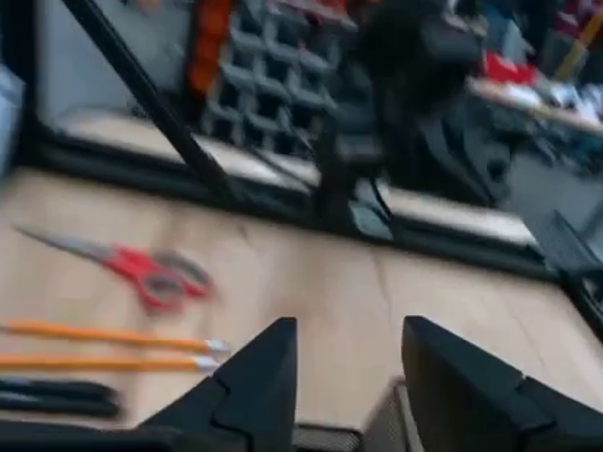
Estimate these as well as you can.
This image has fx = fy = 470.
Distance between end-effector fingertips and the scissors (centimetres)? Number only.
35.9
